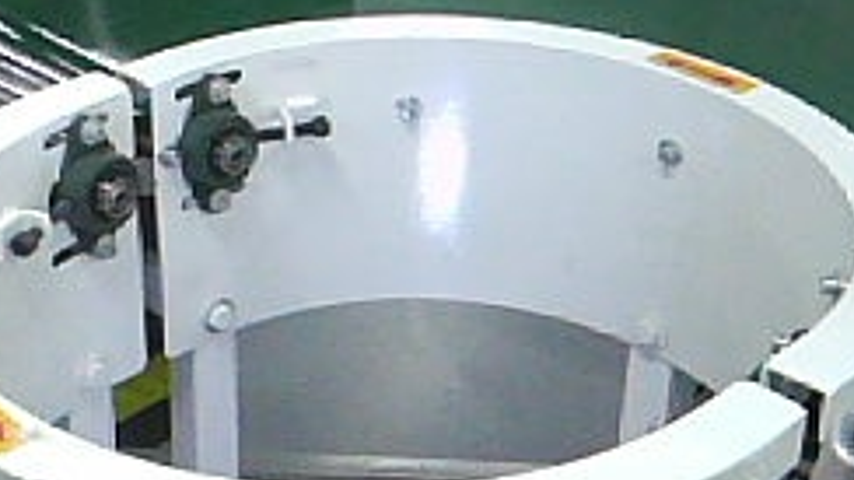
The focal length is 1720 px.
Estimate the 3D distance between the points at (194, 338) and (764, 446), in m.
0.58
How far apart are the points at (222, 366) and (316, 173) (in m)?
0.17
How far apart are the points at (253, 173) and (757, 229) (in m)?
0.37
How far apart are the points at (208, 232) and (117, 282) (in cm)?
8.6
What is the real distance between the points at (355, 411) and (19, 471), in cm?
145.1
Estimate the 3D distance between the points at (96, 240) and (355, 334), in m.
1.20
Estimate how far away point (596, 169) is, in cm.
127.4
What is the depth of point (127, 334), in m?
1.25
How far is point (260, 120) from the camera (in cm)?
127.1
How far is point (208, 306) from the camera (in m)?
1.31
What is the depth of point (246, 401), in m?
1.36
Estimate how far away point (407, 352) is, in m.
2.40
